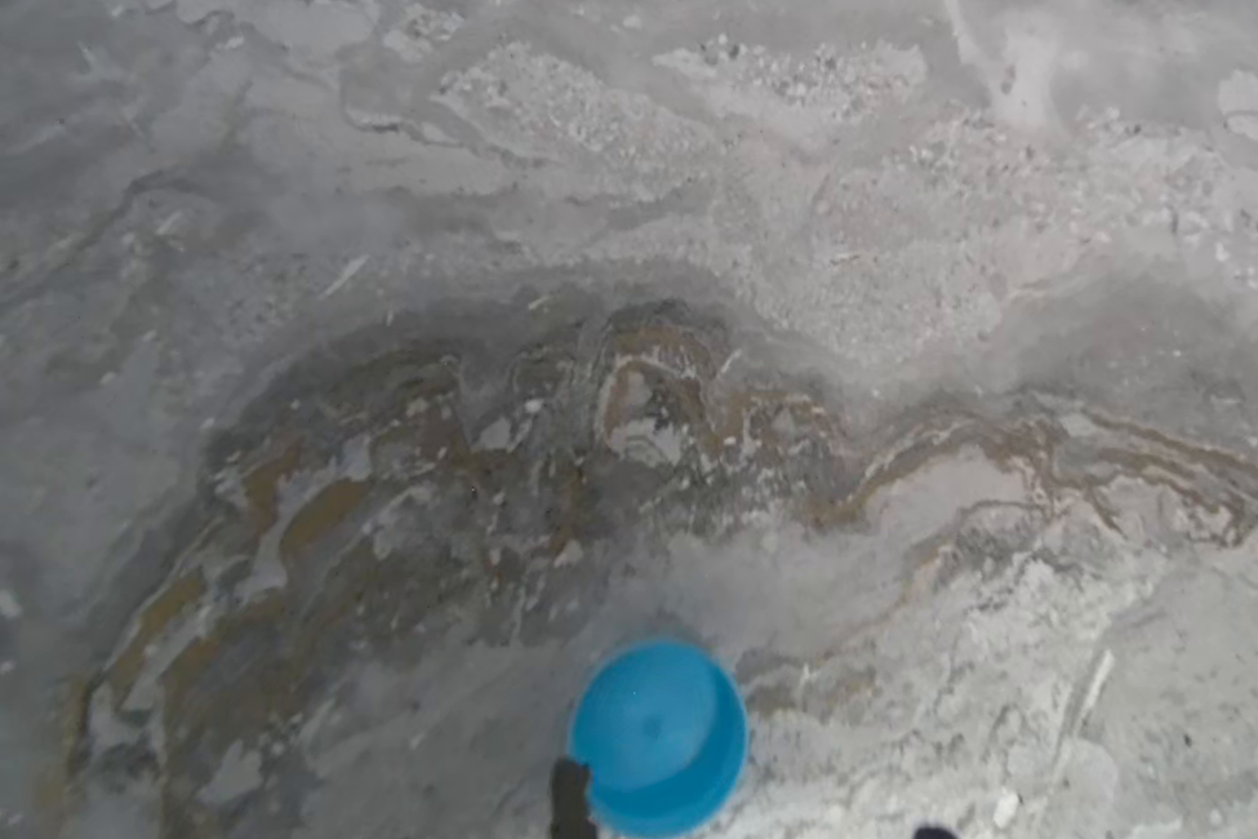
Input: Depth estimate for the small blue stamp cap at (659,738), please. Answer in cm. No need to be exact. Tell me briefly.
Output: About 13 cm.
Input: Determine whether the small blue stamp cap at (659,738) is narrower than 3.8 cm. Return a boolean.
Output: True
